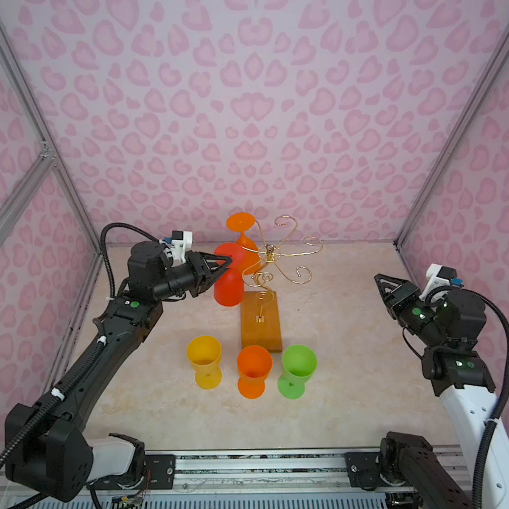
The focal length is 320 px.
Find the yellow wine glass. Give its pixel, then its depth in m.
(204, 352), 0.833 m
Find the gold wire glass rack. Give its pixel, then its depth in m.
(271, 253), 0.765 m
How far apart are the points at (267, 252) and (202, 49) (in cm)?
52.7
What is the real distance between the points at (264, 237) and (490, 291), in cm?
71.7
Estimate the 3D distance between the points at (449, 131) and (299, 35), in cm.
52.9
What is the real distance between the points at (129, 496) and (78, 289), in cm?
69.9
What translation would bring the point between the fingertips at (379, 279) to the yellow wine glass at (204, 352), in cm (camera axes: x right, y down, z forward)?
-41.2, 19.4, 10.1
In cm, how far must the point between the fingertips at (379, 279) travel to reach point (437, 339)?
18.9
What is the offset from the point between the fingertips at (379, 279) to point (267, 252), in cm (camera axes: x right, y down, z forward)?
-25.4, -6.3, 3.3
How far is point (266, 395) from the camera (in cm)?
86.7
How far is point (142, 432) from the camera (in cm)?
81.3
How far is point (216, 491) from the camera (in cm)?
72.6
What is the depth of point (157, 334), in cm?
98.4
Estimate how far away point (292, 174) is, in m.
1.04
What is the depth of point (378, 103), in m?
0.88
